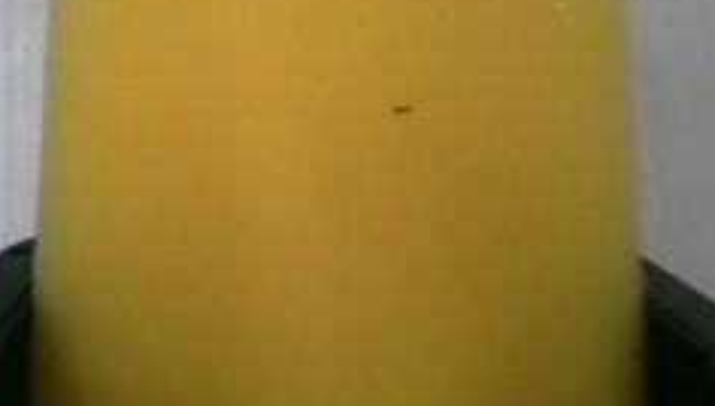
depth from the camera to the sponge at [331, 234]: 7.0 cm
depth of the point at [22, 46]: 11.0 cm
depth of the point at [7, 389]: 6.2 cm
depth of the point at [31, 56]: 11.0 cm
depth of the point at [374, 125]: 7.0 cm
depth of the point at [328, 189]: 6.9 cm
